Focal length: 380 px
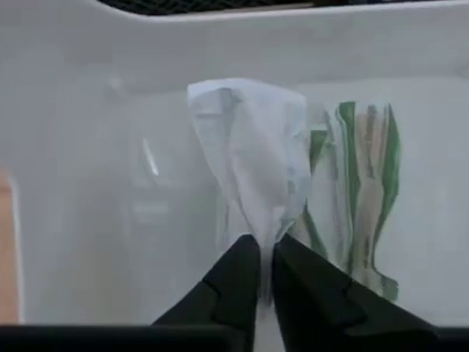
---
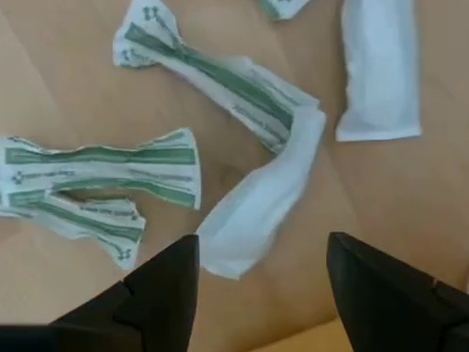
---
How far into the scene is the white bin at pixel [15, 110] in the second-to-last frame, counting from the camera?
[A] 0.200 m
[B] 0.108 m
B
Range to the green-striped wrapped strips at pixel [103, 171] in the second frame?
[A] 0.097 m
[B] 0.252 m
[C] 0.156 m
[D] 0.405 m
C
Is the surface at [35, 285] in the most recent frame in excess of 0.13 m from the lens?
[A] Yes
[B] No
A
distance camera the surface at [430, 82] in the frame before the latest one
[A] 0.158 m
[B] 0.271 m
A
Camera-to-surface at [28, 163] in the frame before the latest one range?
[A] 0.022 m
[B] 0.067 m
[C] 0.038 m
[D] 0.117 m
D
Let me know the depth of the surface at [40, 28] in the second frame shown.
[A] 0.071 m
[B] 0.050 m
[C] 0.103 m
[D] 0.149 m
D
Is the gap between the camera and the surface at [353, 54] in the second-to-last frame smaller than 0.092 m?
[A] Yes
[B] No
B
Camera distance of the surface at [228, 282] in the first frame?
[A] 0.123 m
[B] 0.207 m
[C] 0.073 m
C
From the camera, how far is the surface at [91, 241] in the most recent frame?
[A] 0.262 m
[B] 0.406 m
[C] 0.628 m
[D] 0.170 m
D
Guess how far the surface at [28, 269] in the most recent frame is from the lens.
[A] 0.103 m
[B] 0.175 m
B
